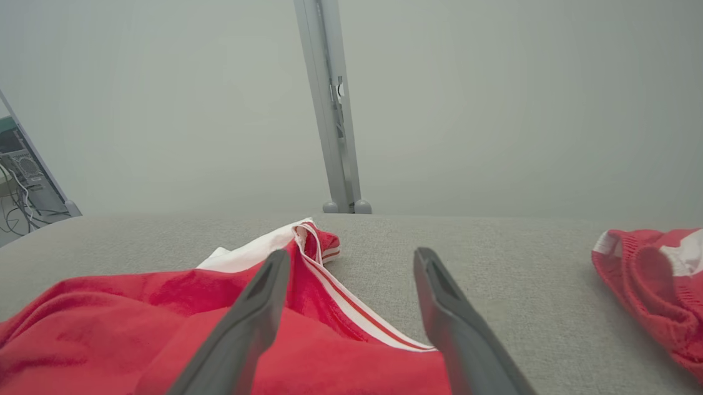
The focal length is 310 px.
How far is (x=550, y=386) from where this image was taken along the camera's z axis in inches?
6.39

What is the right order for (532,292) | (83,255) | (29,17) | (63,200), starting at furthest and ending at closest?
1. (63,200)
2. (29,17)
3. (83,255)
4. (532,292)

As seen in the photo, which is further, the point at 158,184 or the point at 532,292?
the point at 158,184

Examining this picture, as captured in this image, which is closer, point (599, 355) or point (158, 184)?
point (599, 355)

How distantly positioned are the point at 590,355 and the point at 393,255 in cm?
16.9

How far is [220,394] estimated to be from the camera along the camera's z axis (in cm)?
5.7

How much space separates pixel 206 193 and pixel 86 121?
14.32 inches

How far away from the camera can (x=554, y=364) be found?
6.84 inches

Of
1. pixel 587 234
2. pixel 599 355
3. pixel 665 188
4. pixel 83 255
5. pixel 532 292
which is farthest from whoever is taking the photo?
pixel 665 188

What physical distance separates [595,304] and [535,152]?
0.392m

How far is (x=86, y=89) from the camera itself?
29.41 inches

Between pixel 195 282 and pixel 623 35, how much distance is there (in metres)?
0.626

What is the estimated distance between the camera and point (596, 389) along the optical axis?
15.7 cm

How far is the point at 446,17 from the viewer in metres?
0.509

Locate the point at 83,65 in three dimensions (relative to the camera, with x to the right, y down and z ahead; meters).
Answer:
(-0.623, -0.309, 0.719)

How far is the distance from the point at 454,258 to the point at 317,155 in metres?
0.438

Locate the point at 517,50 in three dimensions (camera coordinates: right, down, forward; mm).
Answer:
(255, -226, 496)

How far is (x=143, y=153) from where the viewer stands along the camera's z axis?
0.787 metres

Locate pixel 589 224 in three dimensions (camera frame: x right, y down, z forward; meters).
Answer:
(0.247, 0.028, 0.315)

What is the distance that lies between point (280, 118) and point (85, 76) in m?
0.507

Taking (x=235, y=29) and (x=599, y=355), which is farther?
(x=235, y=29)

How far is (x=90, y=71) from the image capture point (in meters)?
0.721

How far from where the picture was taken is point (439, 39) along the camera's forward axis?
1.719ft
